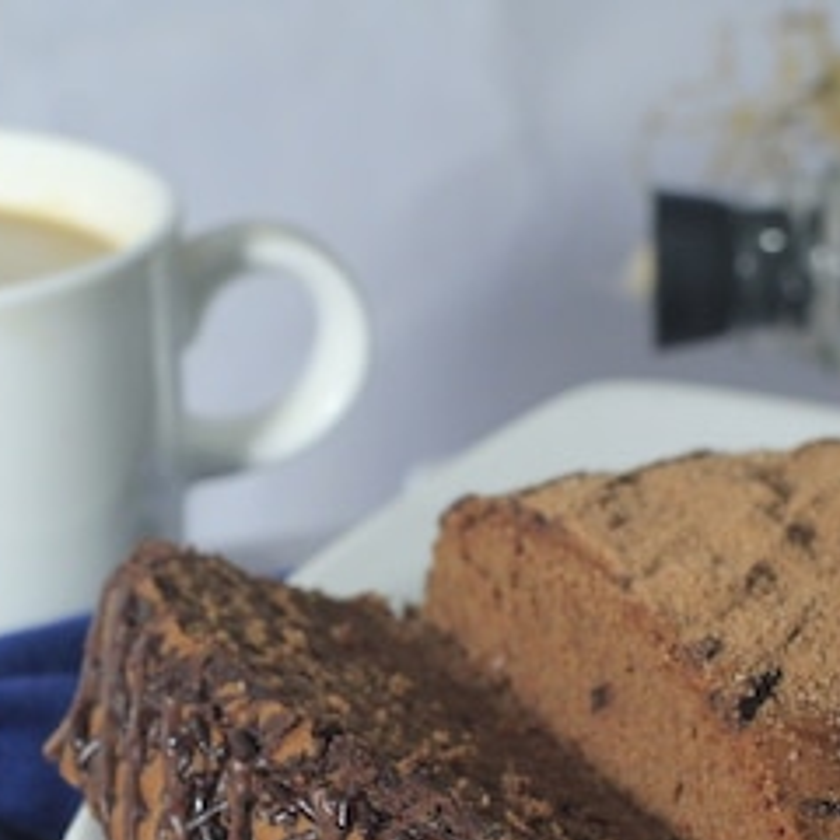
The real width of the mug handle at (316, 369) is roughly 26mm.
